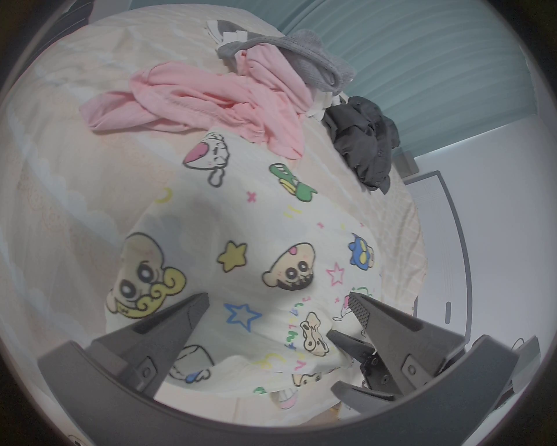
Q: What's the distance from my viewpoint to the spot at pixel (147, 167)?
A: Its depth is about 9.0 centimetres.
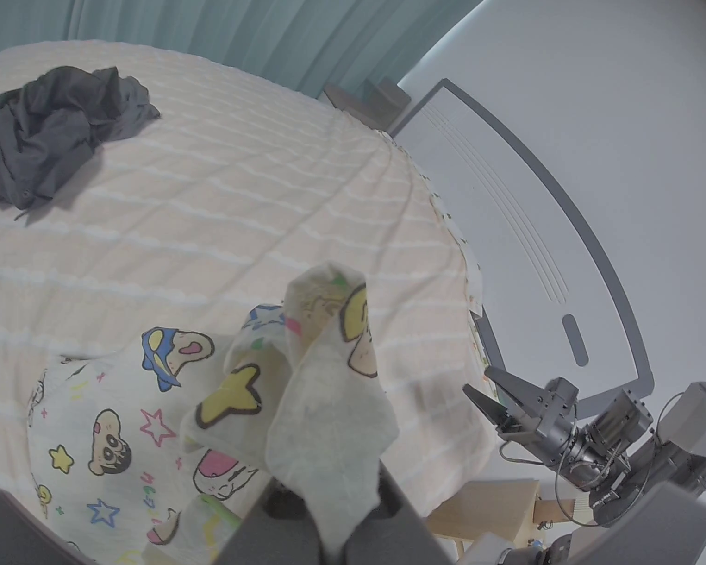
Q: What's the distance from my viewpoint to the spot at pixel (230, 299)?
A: Its depth is about 29.5 centimetres.
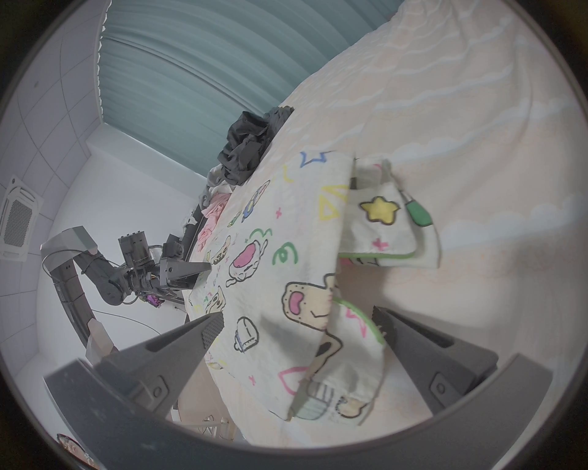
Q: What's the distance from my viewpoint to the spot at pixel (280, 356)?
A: Its depth is about 7.8 centimetres.
